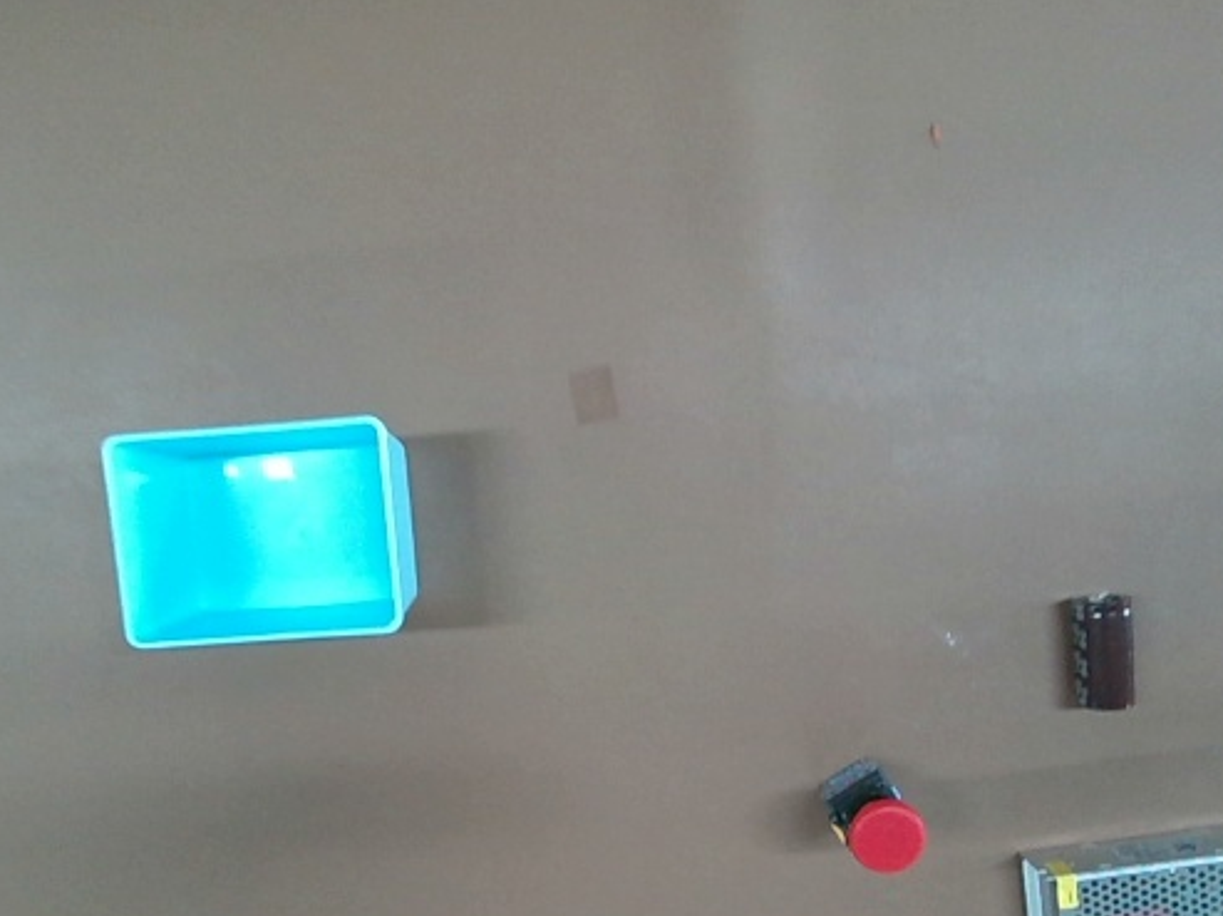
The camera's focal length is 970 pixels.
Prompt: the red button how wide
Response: Close to 0.039 m.

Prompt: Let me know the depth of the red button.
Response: It's about 0.480 m away.

